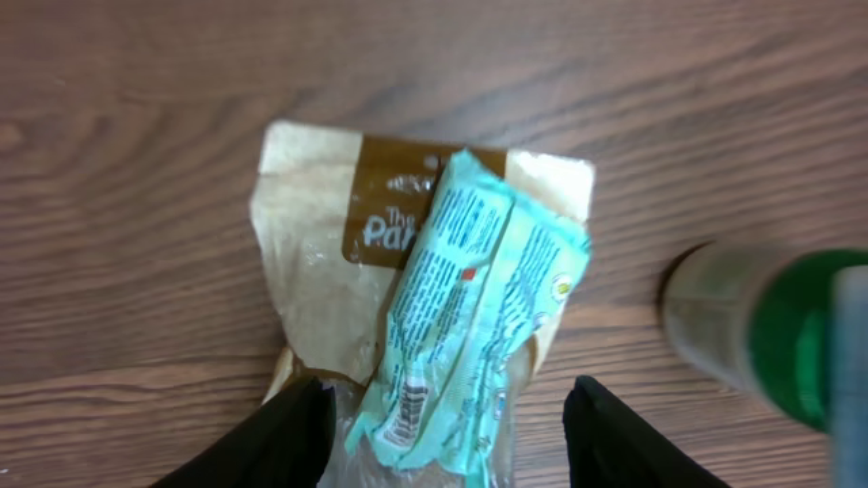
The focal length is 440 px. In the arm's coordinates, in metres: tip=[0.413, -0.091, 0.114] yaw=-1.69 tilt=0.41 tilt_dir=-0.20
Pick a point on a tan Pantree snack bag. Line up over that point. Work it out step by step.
Tan Pantree snack bag: at (345, 187)
Going straight down, the gripper lands at: (425, 329)
Error right in the image: about -0.036 m
Error up in the image: about 0.054 m
Image right, in the arm's axes = (cos(yaw), sin(yaw)) = (cos(-1.69), sin(-1.69)) = (-0.119, -0.993)
Image up, in the arm's axes = (-sin(yaw), cos(yaw)) = (0.993, -0.119)
Move = error right * image right + error up * image up = -0.036 * (-0.119, -0.993) + 0.054 * (0.993, -0.119) = (0.058, 0.029) m
Target = tip + move = (0.413, -0.091) + (0.058, 0.029) = (0.471, -0.062) m
Distance to move = sqrt(0.058^2 + 0.029^2) = 0.065 m
Already lined up (within 0.02 m)? 0.065 >= 0.02, so no
